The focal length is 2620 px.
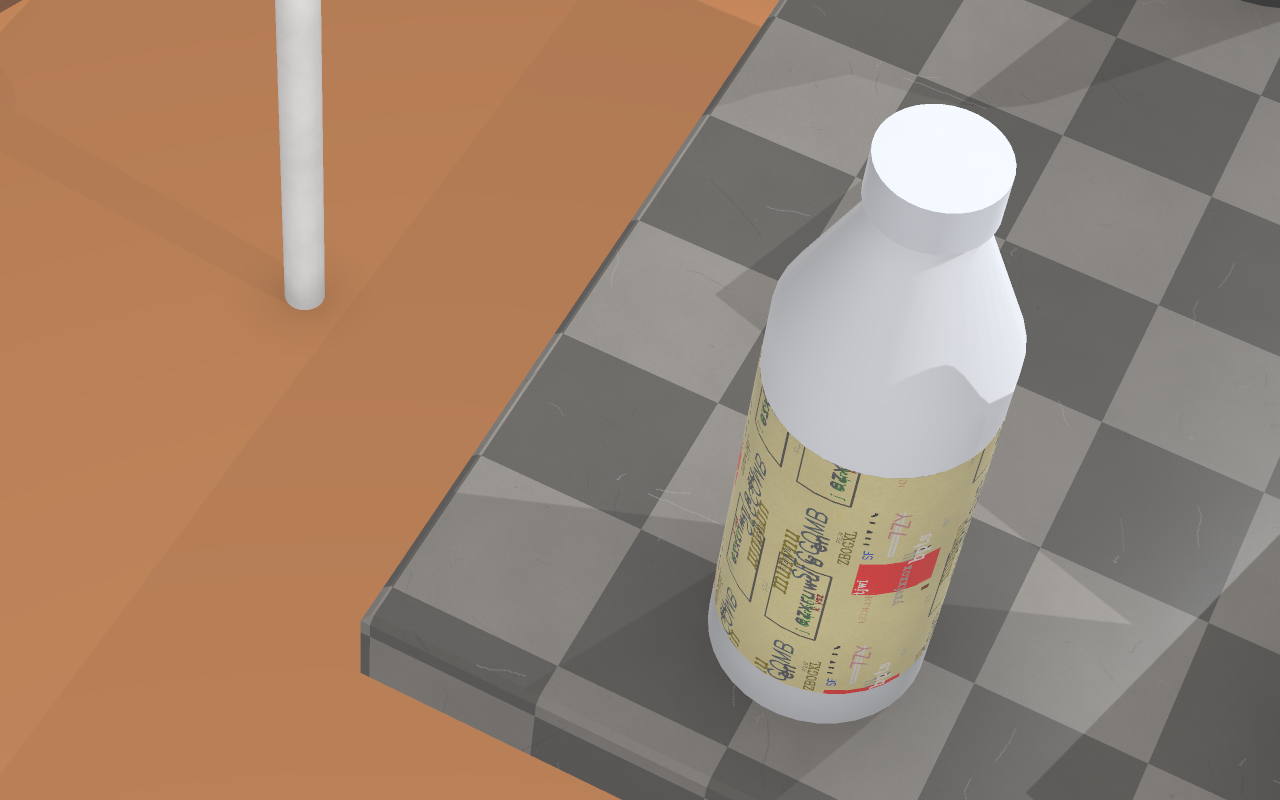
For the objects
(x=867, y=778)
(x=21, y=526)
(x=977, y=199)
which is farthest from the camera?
(x=21, y=526)

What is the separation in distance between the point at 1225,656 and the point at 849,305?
193mm

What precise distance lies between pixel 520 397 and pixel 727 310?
0.220ft

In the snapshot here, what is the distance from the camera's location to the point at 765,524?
2.009 ft

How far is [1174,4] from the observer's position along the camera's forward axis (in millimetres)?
832

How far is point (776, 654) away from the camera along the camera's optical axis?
2.115 feet

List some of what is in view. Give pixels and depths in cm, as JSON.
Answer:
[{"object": "bottle", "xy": [871, 426], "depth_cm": 56.3}]

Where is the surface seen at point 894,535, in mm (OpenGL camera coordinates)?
(58, -31, -596)

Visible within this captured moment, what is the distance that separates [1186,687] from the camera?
2.231ft

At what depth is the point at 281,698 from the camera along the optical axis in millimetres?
1645

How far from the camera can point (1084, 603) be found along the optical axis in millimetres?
693

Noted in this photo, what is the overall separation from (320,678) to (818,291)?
113.8cm

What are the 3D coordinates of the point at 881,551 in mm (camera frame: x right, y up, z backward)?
(55, -35, -601)

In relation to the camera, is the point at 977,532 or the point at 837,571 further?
the point at 977,532

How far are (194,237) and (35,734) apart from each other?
0.408 m

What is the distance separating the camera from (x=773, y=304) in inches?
22.78

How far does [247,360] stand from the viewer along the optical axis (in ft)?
5.903

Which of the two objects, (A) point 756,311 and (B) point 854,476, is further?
(A) point 756,311
